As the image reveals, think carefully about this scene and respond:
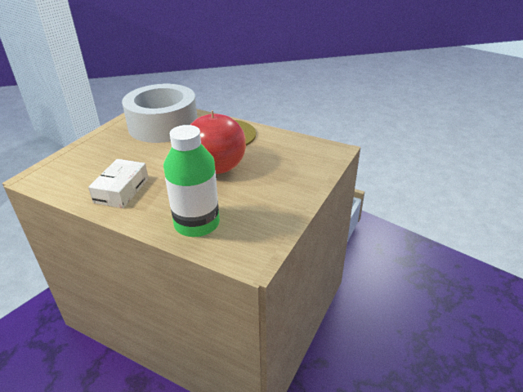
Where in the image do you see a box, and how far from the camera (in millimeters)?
[118,183], 529 millimeters

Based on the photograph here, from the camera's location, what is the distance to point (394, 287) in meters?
0.804

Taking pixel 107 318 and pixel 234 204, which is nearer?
pixel 234 204

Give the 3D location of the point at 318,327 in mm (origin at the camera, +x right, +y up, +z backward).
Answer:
(95, -220, -730)

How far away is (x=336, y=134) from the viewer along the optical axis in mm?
3143

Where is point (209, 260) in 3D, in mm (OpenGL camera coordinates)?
(-55, -68, -458)

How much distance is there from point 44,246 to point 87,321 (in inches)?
6.02

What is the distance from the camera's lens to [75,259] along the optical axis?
0.588m

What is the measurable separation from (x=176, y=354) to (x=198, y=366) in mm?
35

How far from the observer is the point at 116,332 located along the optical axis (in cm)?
66.0

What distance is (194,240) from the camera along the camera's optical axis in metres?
0.483

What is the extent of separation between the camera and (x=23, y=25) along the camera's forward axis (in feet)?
8.411

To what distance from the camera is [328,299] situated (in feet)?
2.430

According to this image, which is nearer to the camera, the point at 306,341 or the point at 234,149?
the point at 234,149

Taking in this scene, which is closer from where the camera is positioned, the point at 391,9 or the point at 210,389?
the point at 210,389

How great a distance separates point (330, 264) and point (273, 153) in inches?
7.75

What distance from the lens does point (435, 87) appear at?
3.784 m

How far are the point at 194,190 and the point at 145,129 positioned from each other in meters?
0.242
